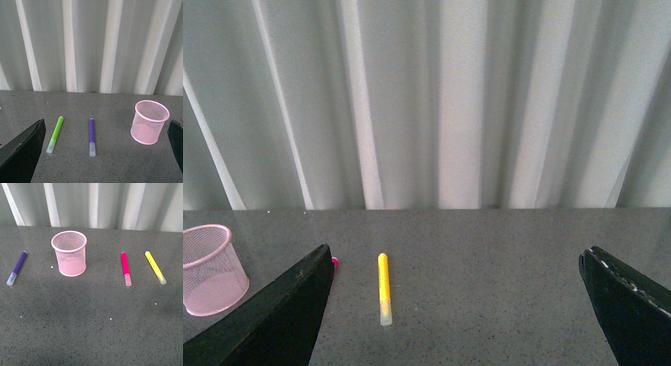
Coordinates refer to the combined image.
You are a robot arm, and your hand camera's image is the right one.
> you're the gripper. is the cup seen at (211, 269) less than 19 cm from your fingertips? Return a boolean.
false
